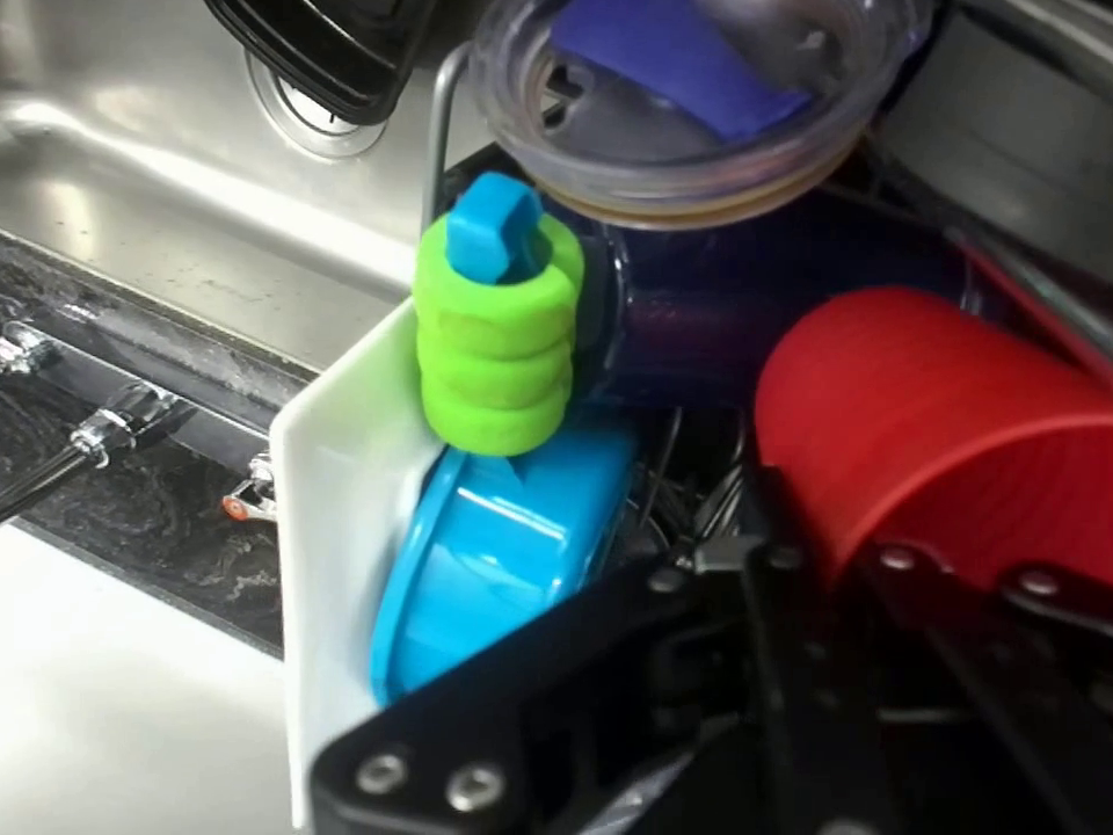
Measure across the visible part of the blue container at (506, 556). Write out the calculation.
Real span ≈ 8.3 cm
Opposite edges: (380, 604), (634, 445)
Span in the image = √((634 − 380)² + (604 − 445)²) = 300 px
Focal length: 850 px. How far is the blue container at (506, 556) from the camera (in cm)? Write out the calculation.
Depth = focal length × real span / span in the image = 850 × 8.3 / 300 = 23.5 cm
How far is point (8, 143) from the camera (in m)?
0.67
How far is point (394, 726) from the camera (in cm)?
9.0
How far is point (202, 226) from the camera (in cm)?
64.5
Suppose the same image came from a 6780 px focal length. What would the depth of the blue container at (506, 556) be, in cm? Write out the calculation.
Depth = focal length × real span / span in the image = 6780 × 8.3 / 300 = 187.6 cm
